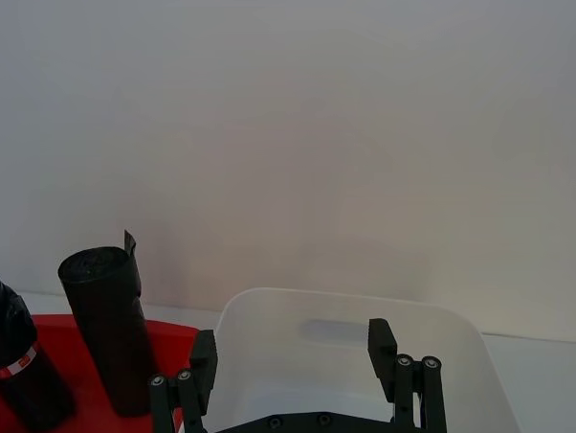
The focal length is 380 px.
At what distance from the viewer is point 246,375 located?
1.118ft

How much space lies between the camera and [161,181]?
353 millimetres

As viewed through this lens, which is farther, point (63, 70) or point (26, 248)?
point (26, 248)

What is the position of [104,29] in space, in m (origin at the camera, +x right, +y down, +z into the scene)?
(-0.138, -0.141, 0.281)

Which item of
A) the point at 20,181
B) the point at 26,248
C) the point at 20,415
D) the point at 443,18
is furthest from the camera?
the point at 26,248

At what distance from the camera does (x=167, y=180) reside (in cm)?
35.2

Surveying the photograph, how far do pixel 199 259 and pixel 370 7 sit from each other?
0.284 meters

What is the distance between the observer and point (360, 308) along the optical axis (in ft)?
1.025

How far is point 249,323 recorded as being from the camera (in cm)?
32.0

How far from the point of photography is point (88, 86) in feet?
1.007

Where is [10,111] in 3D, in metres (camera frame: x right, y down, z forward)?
(-0.245, -0.092, 0.326)

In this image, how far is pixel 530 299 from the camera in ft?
1.281

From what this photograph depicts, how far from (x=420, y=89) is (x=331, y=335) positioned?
0.217 m

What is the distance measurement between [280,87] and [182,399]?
0.233 meters

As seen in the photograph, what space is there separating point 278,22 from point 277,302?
0.710 feet

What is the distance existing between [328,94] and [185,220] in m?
0.187

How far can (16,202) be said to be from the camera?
383 mm

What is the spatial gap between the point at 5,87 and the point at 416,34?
334 millimetres

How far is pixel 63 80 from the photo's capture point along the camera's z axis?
306 mm

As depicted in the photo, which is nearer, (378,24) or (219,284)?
(378,24)

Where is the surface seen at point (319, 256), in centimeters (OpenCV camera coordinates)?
(3.2, 4.1, 38.6)

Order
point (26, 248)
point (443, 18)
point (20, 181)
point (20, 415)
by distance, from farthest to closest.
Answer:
point (26, 248), point (20, 181), point (20, 415), point (443, 18)

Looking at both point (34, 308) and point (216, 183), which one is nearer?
point (216, 183)
